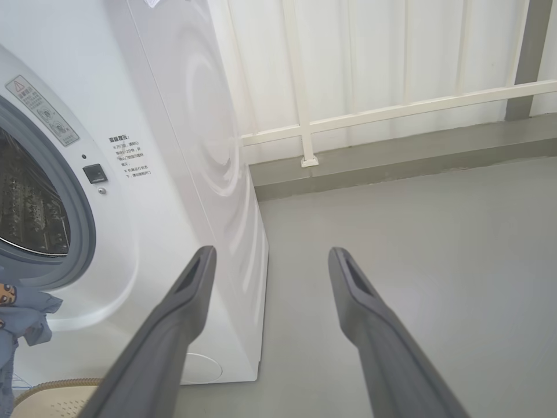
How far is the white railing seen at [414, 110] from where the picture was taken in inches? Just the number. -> 45.6
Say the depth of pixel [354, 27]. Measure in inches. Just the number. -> 42.0
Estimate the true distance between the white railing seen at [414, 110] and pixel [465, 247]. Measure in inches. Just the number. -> 24.7
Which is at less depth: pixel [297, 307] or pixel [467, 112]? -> pixel [297, 307]
